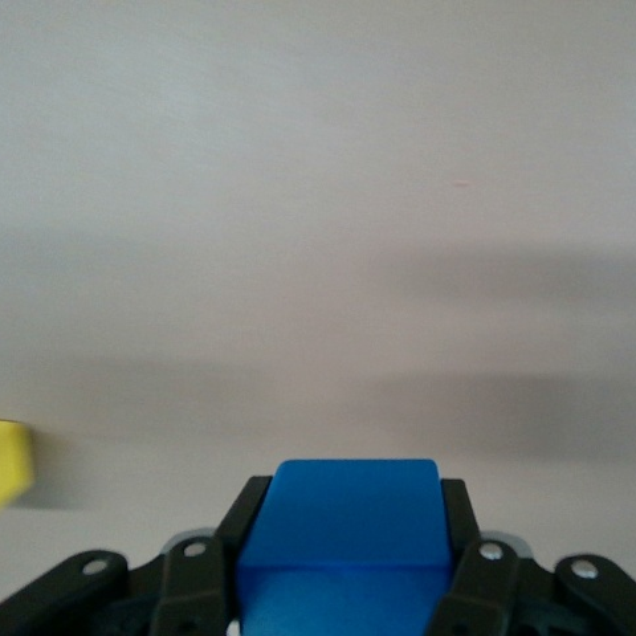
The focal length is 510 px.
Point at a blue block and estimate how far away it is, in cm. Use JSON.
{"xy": [347, 531], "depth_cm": 12.5}
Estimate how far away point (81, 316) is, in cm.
33.4
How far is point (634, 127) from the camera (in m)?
0.292
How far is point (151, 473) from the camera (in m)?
0.364
